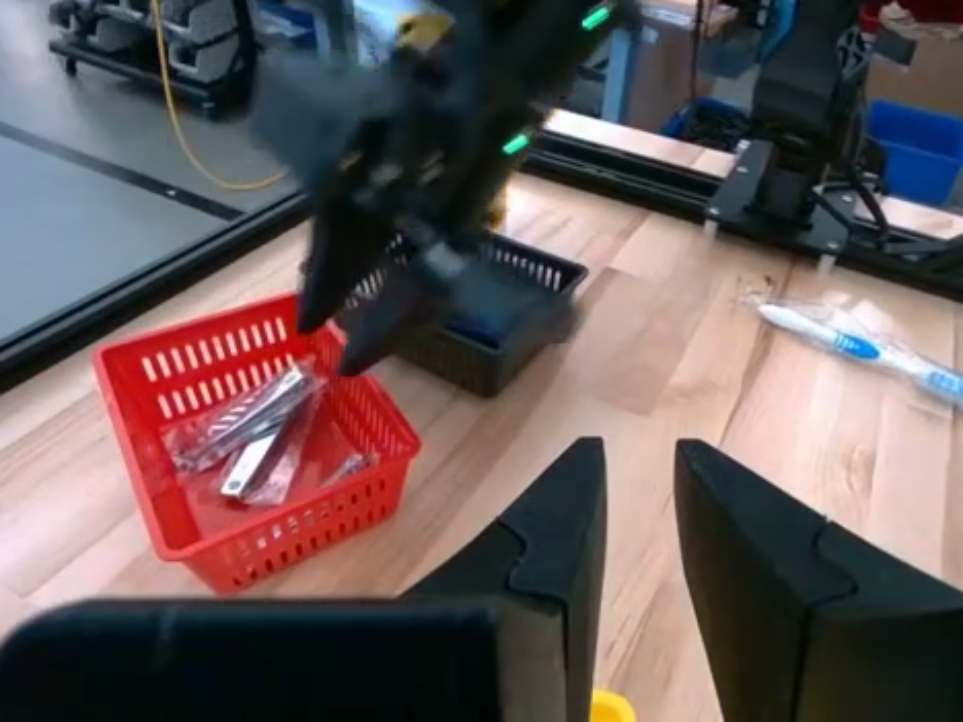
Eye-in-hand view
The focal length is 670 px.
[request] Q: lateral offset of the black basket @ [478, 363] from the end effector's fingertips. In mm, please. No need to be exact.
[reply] That's 73 mm to the left.
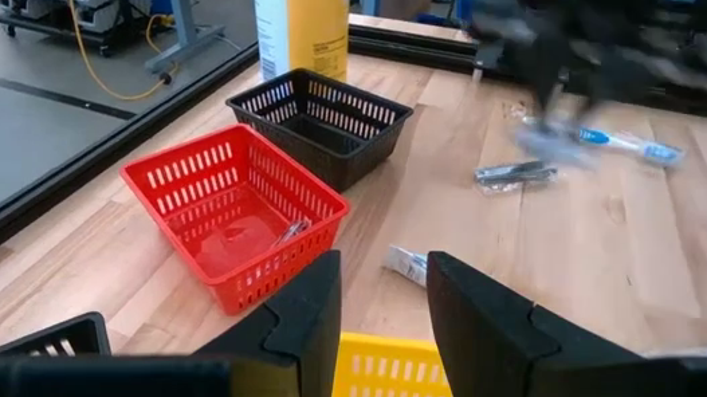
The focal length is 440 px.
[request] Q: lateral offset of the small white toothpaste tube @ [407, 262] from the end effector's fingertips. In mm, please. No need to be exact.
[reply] That's 33 mm to the right.
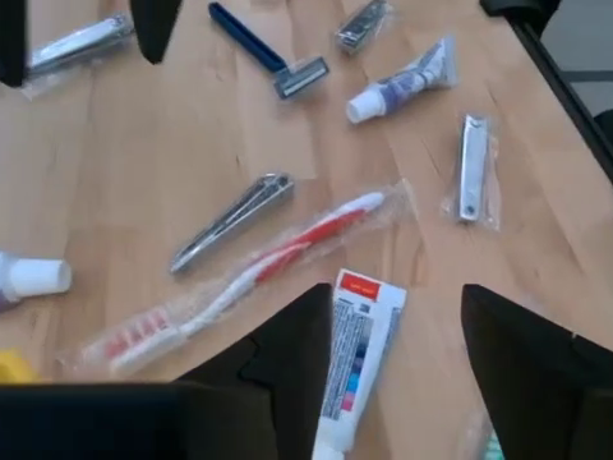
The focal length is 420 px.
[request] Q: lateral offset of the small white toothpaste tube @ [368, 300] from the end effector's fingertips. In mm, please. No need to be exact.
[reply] That's 7 mm to the left.
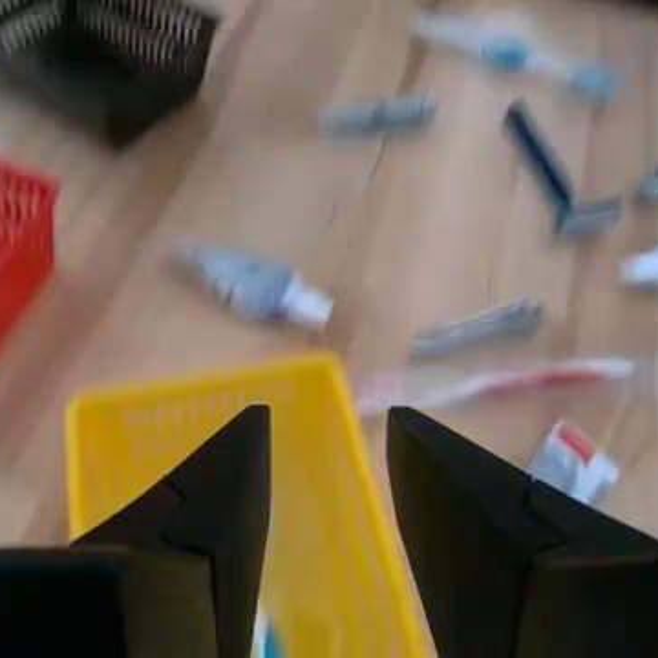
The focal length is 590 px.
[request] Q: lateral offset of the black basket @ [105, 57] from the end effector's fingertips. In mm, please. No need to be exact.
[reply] That's 138 mm to the left.
